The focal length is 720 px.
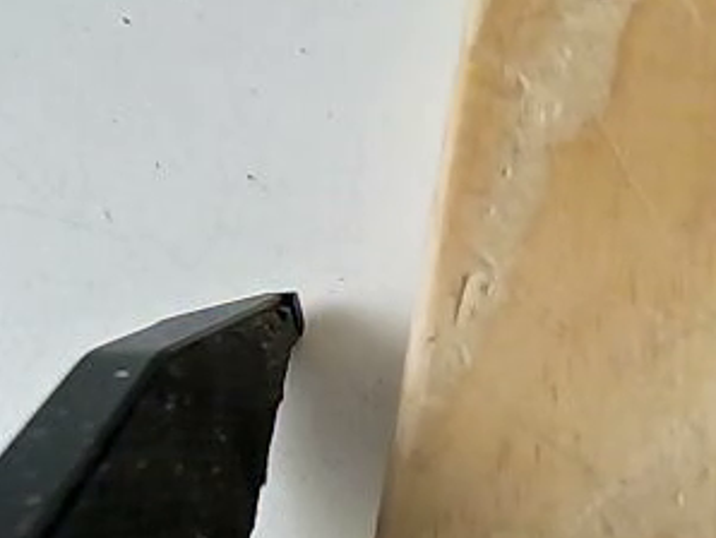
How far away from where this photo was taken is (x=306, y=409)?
0.105 meters

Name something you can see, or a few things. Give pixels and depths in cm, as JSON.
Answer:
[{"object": "wooden leg", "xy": [587, 361], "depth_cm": 7.7}]

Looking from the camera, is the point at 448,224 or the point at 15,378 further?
the point at 15,378

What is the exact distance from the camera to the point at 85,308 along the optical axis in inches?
4.44

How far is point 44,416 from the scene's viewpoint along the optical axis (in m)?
0.069

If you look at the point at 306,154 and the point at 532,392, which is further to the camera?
the point at 306,154

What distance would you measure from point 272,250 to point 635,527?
0.211 feet

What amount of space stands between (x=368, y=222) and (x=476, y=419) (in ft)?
0.139

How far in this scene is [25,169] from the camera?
119mm

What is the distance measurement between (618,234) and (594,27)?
0.089 feet

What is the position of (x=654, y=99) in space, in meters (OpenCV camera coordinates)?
(0.036, -0.021, 0.083)

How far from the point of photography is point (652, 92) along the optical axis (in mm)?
84

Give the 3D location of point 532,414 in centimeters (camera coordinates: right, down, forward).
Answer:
(1.9, 1.6, 7.6)

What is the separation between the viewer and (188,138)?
0.118 m

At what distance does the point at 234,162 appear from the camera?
0.116 metres

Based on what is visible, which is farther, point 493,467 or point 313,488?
point 313,488

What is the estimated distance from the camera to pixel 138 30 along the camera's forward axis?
0.121 m
